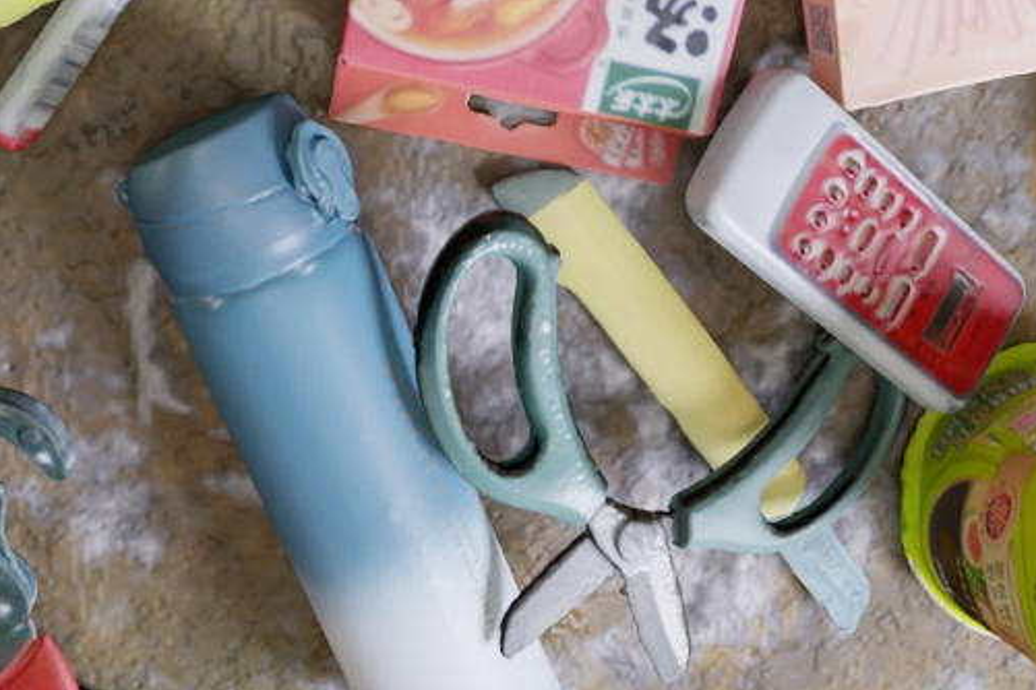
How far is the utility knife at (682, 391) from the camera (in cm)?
63.0
